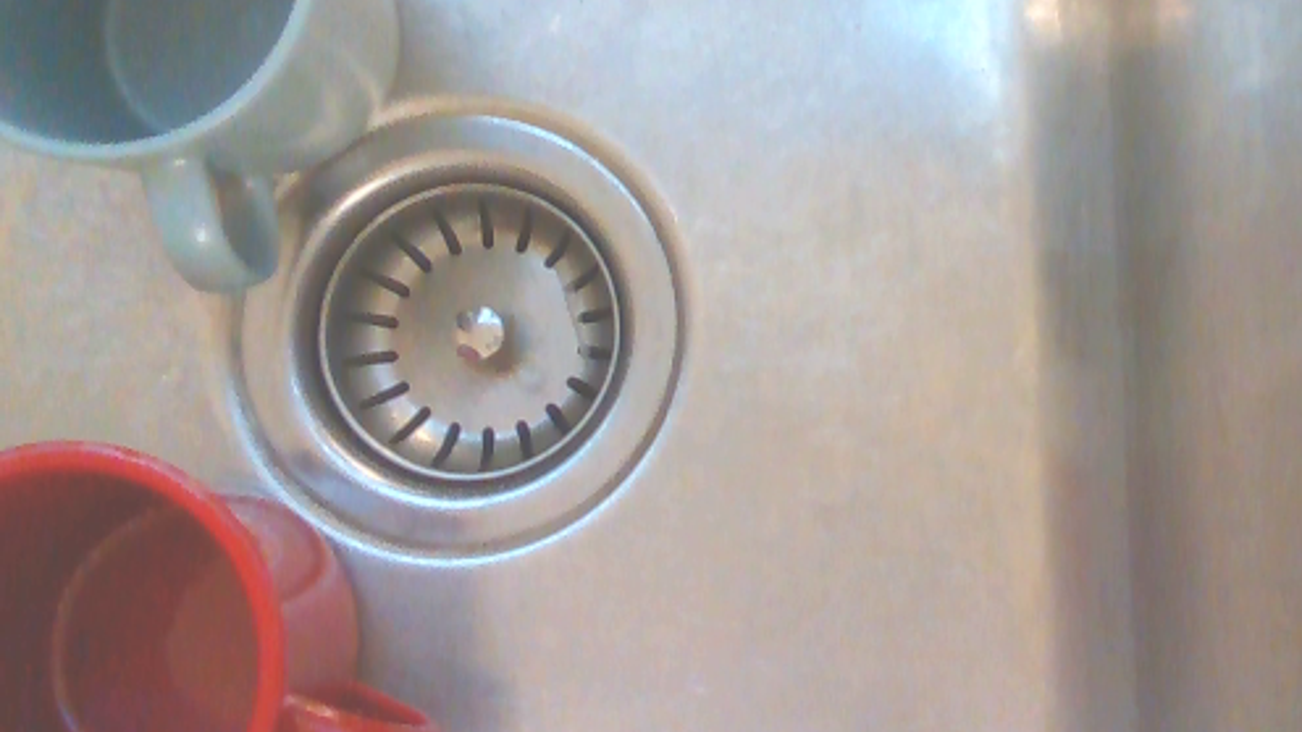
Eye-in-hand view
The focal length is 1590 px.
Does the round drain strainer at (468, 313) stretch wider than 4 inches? No
